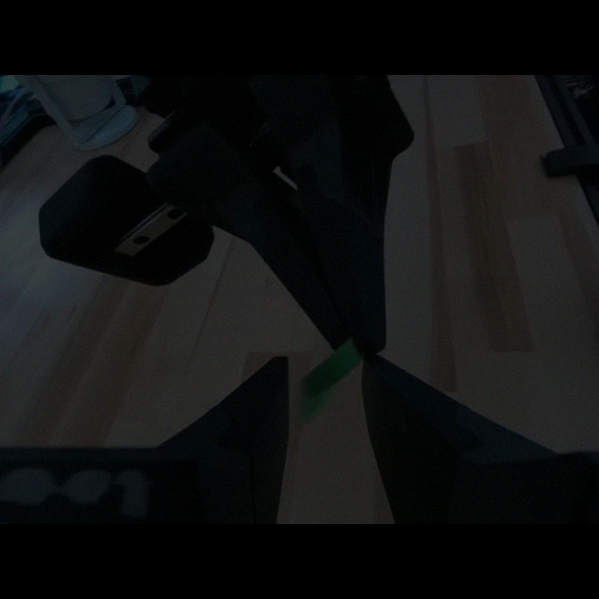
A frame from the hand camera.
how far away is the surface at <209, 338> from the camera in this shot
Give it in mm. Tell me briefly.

The camera is 298 millimeters from the surface at <209, 338>.

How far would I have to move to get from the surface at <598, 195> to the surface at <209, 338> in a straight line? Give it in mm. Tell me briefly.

About 300 millimeters, straight-line.

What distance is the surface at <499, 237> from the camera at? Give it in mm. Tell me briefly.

Maybe 290 millimeters.

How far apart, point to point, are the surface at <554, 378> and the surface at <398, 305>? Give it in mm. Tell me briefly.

99 millimeters

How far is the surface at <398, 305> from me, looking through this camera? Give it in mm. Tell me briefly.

It's 275 millimeters away.

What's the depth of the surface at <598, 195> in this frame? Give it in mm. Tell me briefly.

It's 292 millimeters away.

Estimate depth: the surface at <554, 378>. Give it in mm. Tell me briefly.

I'd estimate 219 millimeters.

